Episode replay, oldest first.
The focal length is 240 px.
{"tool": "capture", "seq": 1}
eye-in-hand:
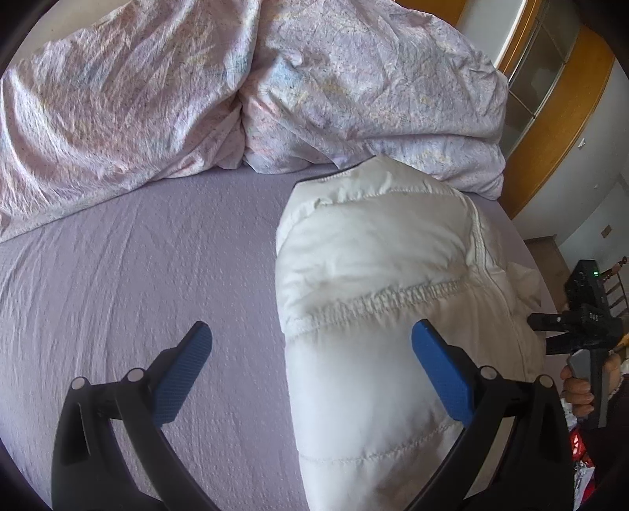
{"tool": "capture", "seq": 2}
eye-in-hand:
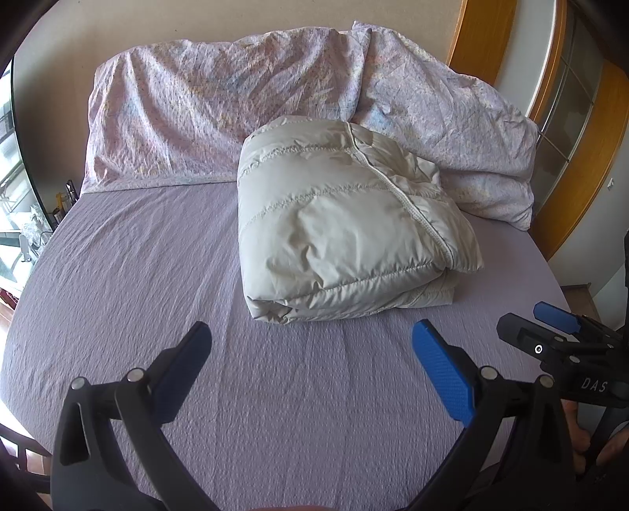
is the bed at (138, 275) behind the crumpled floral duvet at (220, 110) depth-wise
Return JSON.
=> {"estimate": false}
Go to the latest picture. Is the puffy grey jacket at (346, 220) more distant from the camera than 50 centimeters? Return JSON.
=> {"estimate": false}
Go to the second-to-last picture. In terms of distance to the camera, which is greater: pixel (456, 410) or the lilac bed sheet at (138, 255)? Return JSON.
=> {"estimate": "lilac bed sheet at (138, 255)"}
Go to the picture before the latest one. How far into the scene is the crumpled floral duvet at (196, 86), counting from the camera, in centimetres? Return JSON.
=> {"estimate_cm": 22.0}
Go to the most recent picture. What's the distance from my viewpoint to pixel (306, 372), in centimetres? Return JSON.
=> {"estimate_cm": 22.5}
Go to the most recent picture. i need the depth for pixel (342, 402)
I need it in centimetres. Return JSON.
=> {"estimate_cm": 20.8}
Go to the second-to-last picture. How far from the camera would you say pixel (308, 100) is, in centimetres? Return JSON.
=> {"estimate_cm": 26.8}
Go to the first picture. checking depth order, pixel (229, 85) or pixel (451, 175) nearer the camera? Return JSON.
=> {"estimate": "pixel (229, 85)"}
